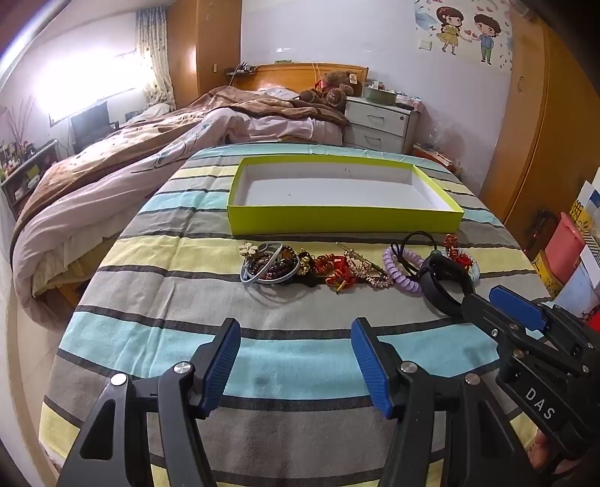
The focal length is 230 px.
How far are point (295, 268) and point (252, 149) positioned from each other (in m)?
0.350

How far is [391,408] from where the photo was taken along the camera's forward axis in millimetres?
60

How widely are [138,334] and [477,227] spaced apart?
16.72 inches

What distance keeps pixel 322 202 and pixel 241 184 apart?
0.109 meters

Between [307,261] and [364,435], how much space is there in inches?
5.28

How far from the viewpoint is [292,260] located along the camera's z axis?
0.181 m

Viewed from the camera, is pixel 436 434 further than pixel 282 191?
No

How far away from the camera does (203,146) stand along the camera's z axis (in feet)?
2.100

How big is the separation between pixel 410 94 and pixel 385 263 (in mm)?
1709

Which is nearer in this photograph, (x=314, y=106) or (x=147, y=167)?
(x=147, y=167)

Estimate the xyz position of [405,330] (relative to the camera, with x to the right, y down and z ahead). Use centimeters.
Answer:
(8.2, 5.2, 15.7)

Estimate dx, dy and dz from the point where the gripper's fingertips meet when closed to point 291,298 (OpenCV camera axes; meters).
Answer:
(-0.004, -0.007, 0.046)

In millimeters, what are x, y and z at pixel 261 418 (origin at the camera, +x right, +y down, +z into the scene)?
(-21, 91, 111)

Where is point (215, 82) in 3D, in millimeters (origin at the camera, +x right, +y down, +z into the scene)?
(-844, -1848, 1719)

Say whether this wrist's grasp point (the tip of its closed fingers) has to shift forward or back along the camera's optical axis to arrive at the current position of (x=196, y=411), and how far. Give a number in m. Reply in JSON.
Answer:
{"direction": "back", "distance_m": 0.071}

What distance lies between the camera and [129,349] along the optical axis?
128mm

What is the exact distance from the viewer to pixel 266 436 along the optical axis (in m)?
0.103

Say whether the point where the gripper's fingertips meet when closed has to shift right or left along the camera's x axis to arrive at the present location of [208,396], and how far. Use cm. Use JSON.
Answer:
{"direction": "left", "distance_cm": 3.1}

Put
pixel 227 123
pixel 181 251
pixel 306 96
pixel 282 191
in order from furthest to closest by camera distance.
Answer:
pixel 306 96 > pixel 227 123 > pixel 282 191 > pixel 181 251

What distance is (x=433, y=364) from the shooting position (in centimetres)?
13.4

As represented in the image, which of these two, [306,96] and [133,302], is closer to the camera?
[133,302]

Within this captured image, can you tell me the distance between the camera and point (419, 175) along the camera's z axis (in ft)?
1.039

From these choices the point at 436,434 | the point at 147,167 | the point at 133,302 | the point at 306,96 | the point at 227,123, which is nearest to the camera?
the point at 436,434

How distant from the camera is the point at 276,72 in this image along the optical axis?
5.167 feet

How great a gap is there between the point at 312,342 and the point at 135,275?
170 millimetres

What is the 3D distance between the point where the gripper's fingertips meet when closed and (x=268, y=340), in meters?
0.034

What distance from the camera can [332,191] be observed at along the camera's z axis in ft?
0.982
